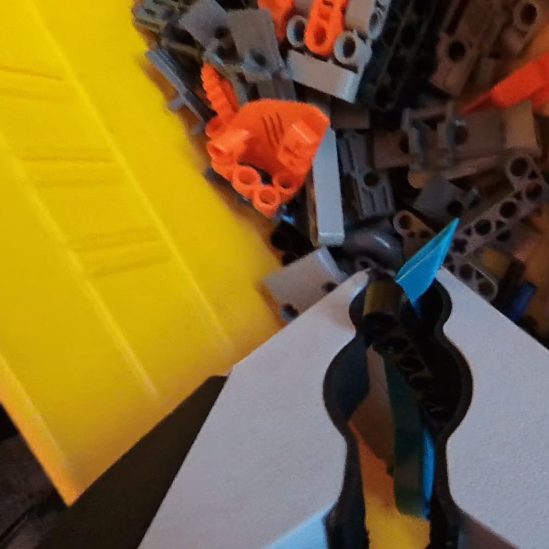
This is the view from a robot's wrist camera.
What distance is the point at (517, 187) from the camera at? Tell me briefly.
0.134 m.
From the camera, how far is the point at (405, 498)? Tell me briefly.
0.125 m.
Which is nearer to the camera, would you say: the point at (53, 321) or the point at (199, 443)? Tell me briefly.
The point at (199, 443) is closer.
